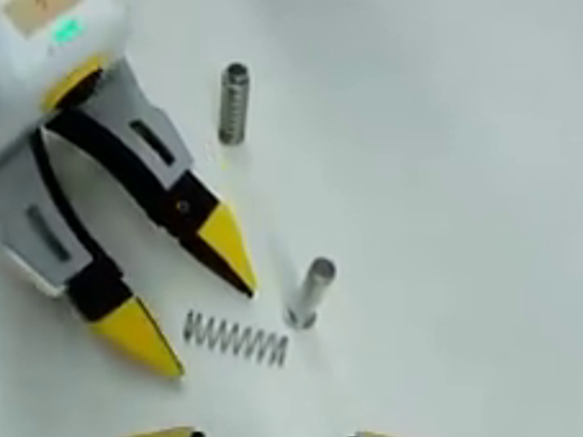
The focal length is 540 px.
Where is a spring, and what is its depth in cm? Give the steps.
Position in the image: (260, 345)
Edges: (186, 325), (285, 353)
Size in pixels = √((285 - 186)² + (353 - 325)²) = 103 px
True size ≈ 5.2 cm
Distance from the camera = focal length × true size / size in pixels = 540 × 5.2 / 103 = 27.3 cm
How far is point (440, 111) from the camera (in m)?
0.370
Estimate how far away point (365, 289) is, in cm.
29.2
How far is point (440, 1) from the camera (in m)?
0.445
